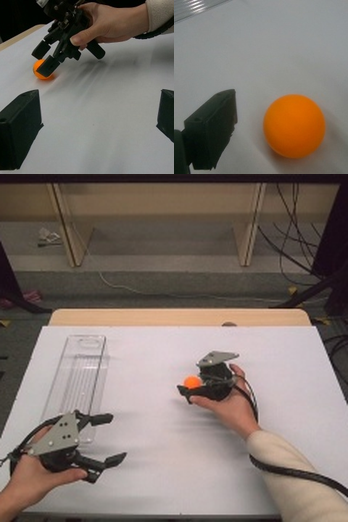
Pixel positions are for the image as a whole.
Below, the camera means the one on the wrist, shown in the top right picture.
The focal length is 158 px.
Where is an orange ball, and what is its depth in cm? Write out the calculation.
Position in the image: (294, 125)
Opposite edges: (294, 94), (294, 158)
Size in pixels = 158 - 94 = 64 px
Real size ≈ 4.0 cm
Distance = focal length · real size / size in pixels = 158 · 4.0 / 64 = 9.9 cm
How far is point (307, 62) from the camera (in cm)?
16.9
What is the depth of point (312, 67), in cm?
16.4
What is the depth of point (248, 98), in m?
0.144
